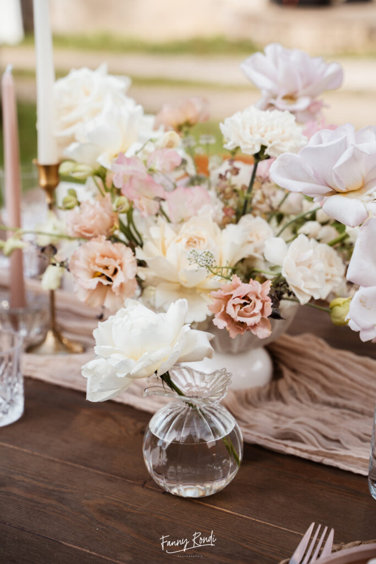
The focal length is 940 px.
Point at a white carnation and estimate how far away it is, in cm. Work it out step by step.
Location: (262, 132)
Edges: (220, 128), (305, 137)
Span in the image = sqrt((305 - 220)^2 + (137 - 128)^2) = 85 px
Actual span: about 7.2 cm
Depth = focal length * actual span / span in the image = 940 * 7.2 / 85 = 79.6 cm
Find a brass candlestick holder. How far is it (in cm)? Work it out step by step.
Location: (52, 333)
Edges: (47, 166), (55, 353)
Span in the image = sqrt((55 - 47)^2 + (353 - 166)^2) = 187 px
Actual span: about 20.2 cm
Depth = focal length * actual span / span in the image = 940 * 20.2 / 187 = 101.5 cm
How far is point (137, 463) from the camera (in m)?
0.808
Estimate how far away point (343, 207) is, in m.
0.674
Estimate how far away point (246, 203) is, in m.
0.856
